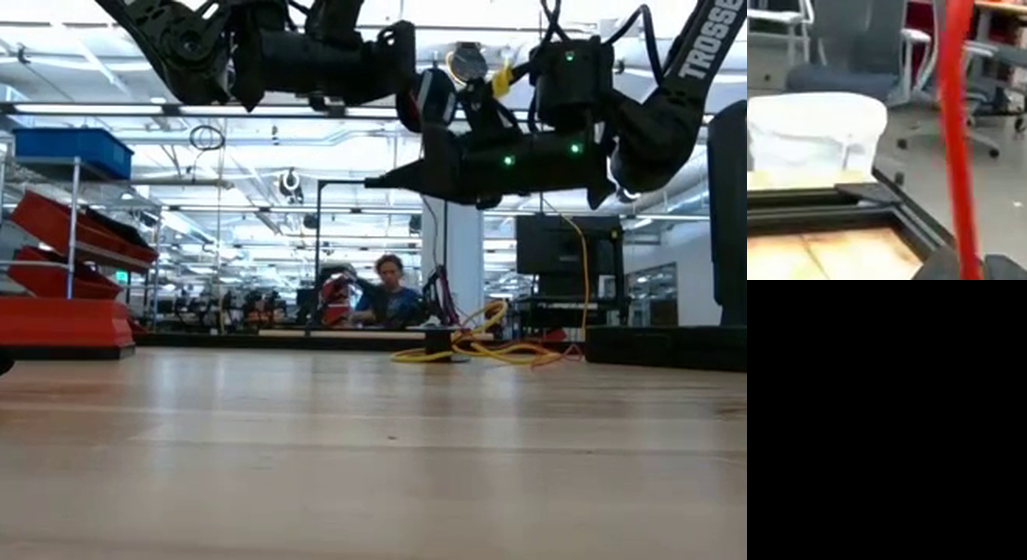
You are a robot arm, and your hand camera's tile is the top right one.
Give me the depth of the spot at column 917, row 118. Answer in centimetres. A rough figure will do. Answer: About 406 centimetres
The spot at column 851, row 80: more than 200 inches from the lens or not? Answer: No
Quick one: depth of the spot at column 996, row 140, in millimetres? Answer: About 3994 millimetres
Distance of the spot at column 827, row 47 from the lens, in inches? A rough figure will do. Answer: About 122 inches
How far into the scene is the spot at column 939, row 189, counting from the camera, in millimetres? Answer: About 2924 millimetres
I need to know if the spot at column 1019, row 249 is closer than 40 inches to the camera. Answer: No
